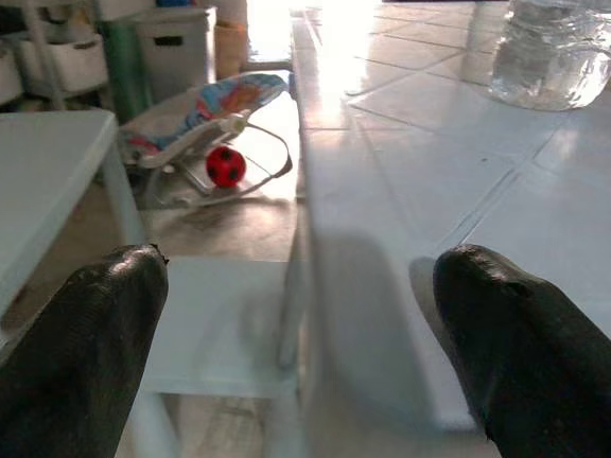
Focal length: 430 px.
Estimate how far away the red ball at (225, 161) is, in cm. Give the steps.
True size ≈ 13.0 cm
Endpoints: (225, 145), (225, 187)
Size in the image = 187 − 145 = 42 px
Distance = focal length × true size / size in the image = 430 × 13.0 / 42 = 133.1 cm
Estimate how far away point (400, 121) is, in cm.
23.5
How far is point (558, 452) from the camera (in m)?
0.061
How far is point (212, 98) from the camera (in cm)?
138.1
